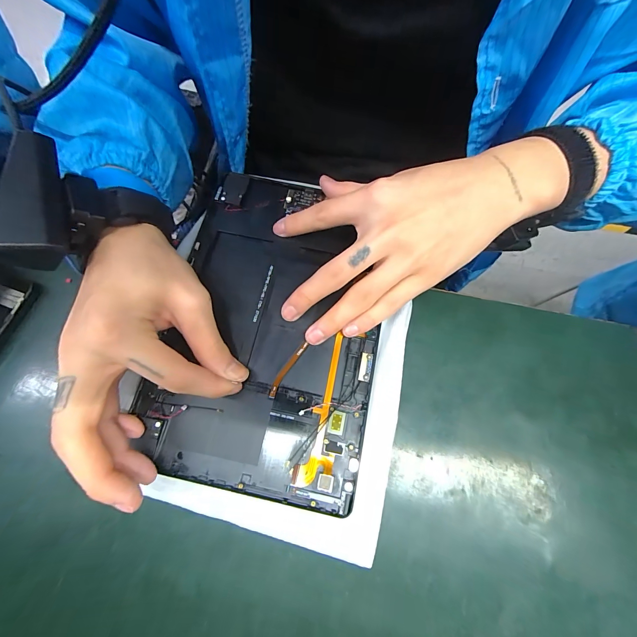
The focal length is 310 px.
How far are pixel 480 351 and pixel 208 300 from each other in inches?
7.74

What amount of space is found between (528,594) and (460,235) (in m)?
0.22

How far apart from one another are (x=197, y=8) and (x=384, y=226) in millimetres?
180

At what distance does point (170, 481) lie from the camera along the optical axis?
19.2cm

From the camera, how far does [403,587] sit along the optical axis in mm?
180

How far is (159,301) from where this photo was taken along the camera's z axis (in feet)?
0.58

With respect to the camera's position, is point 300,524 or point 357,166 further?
point 357,166

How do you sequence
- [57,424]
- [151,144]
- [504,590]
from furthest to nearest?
[151,144]
[504,590]
[57,424]

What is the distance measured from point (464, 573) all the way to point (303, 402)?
13.7cm

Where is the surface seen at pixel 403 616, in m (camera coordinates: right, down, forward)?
(0.049, 0.170, 0.175)

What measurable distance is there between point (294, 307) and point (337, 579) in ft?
0.55

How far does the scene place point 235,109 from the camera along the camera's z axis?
26.4 centimetres

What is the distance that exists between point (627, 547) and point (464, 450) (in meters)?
0.11

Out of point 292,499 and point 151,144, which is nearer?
point 292,499

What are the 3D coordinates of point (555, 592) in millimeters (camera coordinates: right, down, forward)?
(139, 161, 179)

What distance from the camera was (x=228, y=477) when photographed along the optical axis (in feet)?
0.64

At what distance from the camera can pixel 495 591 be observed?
17.9cm

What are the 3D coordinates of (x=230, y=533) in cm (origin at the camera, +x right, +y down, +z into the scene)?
(-5.4, 13.2, 18.8)

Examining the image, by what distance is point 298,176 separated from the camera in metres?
0.36

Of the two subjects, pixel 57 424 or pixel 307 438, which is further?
pixel 307 438

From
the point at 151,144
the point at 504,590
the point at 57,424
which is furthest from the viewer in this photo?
the point at 151,144

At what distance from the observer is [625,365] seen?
224 millimetres

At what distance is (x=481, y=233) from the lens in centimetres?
20.0
